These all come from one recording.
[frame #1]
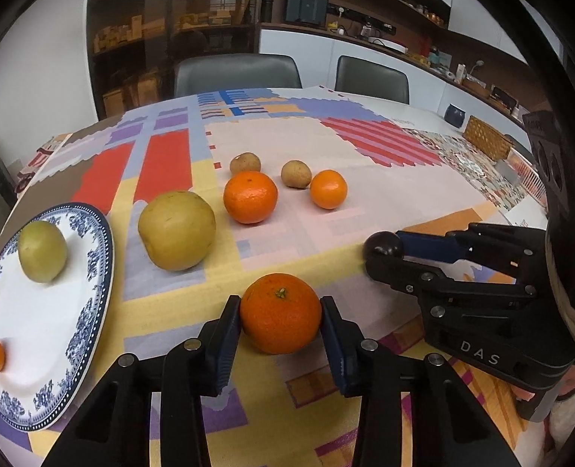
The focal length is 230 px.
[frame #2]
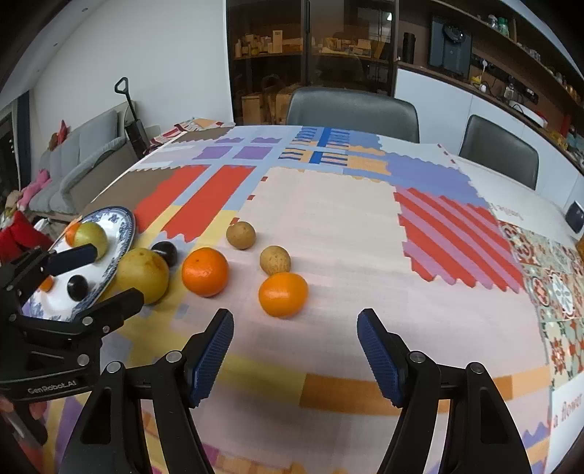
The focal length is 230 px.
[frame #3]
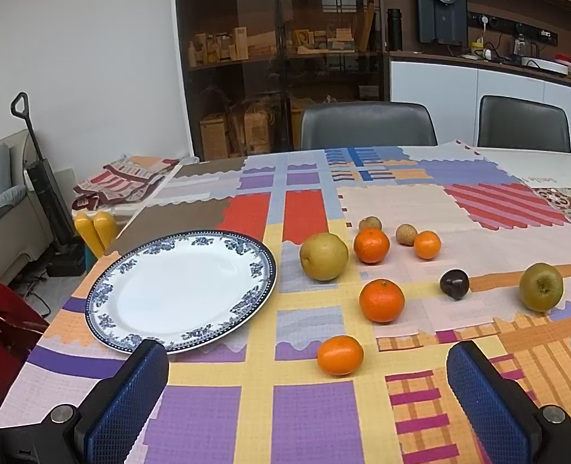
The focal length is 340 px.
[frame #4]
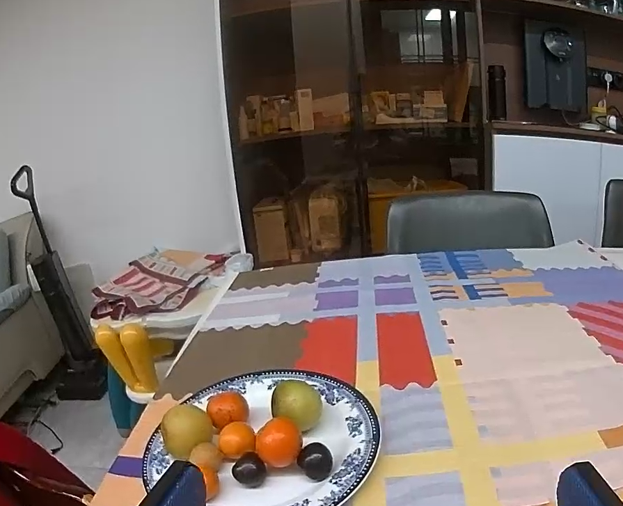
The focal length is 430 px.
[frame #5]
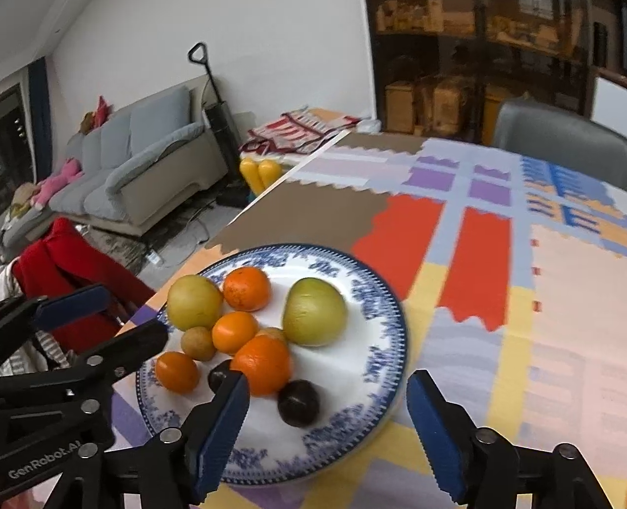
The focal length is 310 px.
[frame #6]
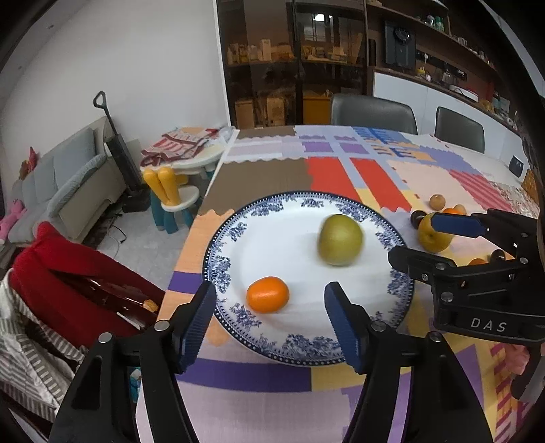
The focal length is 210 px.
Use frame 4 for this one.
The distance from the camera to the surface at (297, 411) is 34.2 cm.
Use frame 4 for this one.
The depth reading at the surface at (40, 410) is 170.1 cm.
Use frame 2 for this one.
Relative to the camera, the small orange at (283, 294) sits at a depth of 14.9 cm.
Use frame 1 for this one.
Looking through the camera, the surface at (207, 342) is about 7.5 cm away.
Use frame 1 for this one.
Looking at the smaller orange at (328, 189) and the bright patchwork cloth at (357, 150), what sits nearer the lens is the smaller orange.
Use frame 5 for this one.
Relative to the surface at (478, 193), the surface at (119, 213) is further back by 114.2 cm.
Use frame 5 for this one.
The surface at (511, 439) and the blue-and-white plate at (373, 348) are 11.5 cm apart.
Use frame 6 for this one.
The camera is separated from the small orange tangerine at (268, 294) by 15.5 cm.
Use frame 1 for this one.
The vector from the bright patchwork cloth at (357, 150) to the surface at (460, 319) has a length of 26.5 cm.
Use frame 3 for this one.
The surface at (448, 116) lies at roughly 121.5 cm from the camera.
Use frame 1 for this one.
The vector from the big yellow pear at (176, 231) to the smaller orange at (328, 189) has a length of 11.5 cm.
